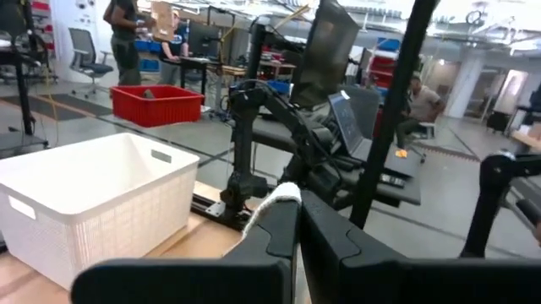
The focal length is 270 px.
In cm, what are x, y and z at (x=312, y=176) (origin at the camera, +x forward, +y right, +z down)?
(62.2, 8.9, 5.1)

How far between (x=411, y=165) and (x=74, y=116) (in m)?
4.032

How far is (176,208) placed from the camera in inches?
29.04

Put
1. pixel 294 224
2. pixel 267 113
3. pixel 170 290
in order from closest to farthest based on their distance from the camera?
1. pixel 170 290
2. pixel 294 224
3. pixel 267 113

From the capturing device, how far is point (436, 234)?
2379 millimetres

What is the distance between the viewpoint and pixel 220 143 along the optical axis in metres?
3.802

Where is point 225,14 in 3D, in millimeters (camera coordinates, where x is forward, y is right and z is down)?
(4924, -863, -2531)

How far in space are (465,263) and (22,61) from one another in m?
3.138

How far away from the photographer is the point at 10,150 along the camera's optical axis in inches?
93.78

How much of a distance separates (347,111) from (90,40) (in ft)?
16.274

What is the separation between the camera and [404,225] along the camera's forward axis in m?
2.427

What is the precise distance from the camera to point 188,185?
749mm

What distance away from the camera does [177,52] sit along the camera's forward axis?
4.191 meters

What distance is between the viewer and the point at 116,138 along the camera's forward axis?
81.1 cm

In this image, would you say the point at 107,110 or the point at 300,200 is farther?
the point at 107,110

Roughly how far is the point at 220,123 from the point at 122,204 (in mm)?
4278

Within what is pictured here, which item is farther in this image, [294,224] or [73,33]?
[73,33]

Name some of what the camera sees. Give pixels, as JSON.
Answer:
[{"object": "little white tuft", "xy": [275, 201]}]
